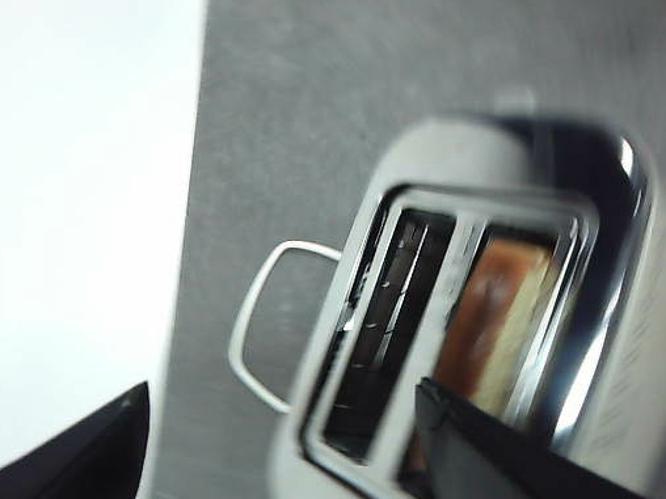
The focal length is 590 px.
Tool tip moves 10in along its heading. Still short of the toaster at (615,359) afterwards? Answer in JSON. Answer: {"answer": false}
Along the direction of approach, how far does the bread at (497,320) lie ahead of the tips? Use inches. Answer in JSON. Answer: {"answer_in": 5.8}
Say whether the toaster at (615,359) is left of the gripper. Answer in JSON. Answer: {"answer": false}
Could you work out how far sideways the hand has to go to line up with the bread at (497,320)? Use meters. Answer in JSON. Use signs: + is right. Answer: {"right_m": 0.098}
